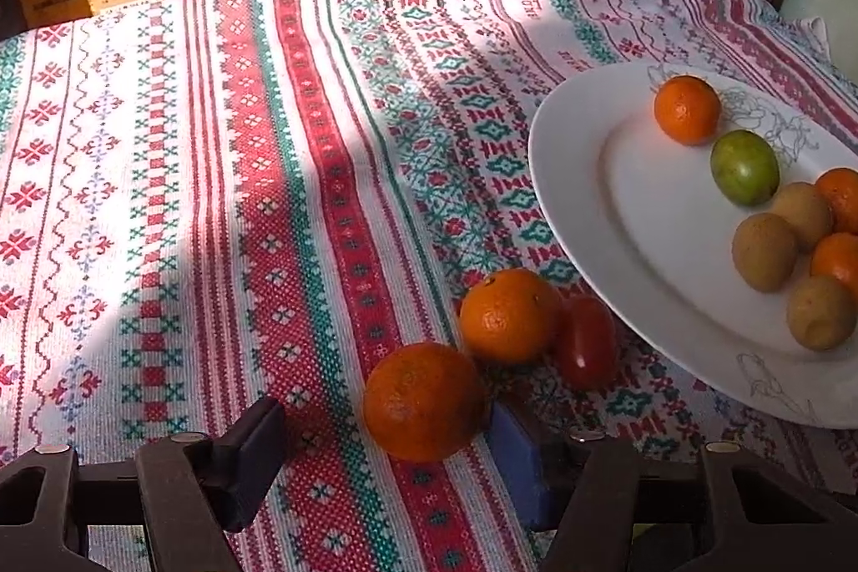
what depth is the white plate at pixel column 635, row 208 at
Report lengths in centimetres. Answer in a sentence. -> Seen from the camera, the white plate at pixel column 635, row 208 lies at a depth of 23.1 centimetres.
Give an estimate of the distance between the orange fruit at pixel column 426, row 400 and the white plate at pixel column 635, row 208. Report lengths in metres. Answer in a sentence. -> The straight-line distance between the orange fruit at pixel column 426, row 400 and the white plate at pixel column 635, row 208 is 0.128 metres.
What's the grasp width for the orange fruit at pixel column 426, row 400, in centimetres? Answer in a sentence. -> The orange fruit at pixel column 426, row 400 has a width of 3.2 centimetres.
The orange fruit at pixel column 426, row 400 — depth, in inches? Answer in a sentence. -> From the lens, the orange fruit at pixel column 426, row 400 is about 6.0 inches away.
